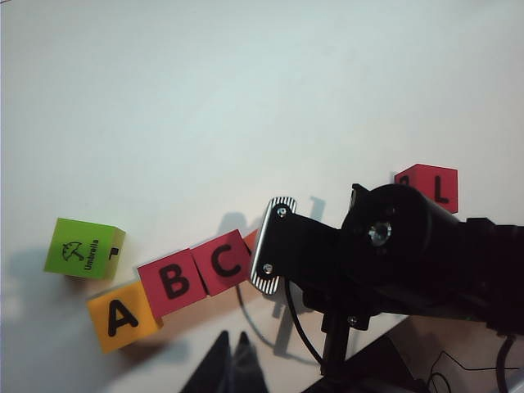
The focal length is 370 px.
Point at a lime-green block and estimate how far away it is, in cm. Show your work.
Location: (84, 249)
Endpoints: (80, 276), (89, 222)
Span in the image = √((89 - 80)² + (276 - 222)²) = 55 px
Physical span ≈ 4.9 cm
Distance from the camera = focal length · physical span / span in the image = 370 · 4.9 / 55 = 33.0 cm
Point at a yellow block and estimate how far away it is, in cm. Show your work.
Location: (123, 318)
Endpoints: (113, 291), (134, 341)
Span in the image = √((134 - 113)² + (341 - 291)²) = 54 px
Physical span ≈ 4.9 cm
Distance from the camera = focal length · physical span / span in the image = 370 · 4.9 / 54 = 33.6 cm
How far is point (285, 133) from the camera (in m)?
0.457
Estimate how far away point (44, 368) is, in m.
0.364
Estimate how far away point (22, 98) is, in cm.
41.4
